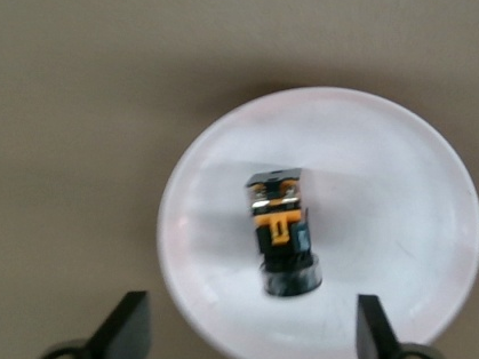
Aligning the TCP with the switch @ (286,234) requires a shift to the right.
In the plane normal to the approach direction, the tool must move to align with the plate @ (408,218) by 3 inches right and 0 inches up.
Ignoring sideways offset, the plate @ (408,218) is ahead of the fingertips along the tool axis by 4 inches.
